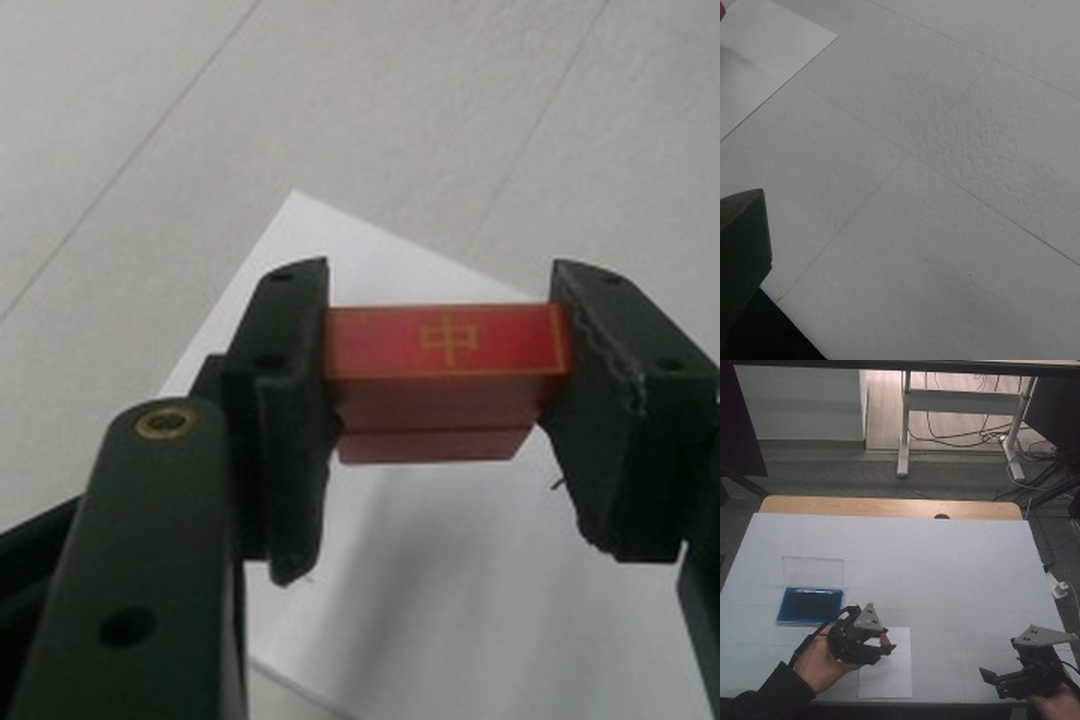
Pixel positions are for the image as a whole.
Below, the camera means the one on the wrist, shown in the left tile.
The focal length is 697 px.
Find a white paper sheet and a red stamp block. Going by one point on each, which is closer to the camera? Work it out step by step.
White paper sheet: at (465, 609), depth ~ 14.9 cm
Red stamp block: at (443, 373), depth ~ 9.9 cm
Depths: 9.9 < 14.9
Answer: red stamp block
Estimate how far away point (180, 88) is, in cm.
19.6
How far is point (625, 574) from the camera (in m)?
0.153
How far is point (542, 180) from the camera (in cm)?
18.9
